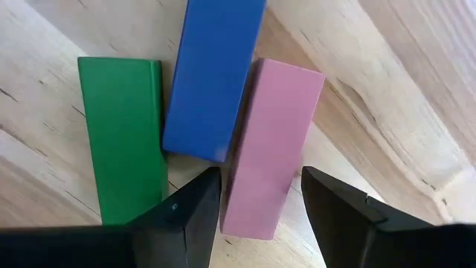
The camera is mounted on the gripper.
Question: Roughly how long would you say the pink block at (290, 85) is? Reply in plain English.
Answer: I make the pink block at (290, 85) about 6.9 cm.

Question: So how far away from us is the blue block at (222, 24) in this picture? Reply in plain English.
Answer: That's 7.5 cm.

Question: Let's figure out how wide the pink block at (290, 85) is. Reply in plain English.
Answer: Looks like 2.3 cm.

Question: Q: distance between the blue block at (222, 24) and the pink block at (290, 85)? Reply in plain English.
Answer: approx 3.0 cm

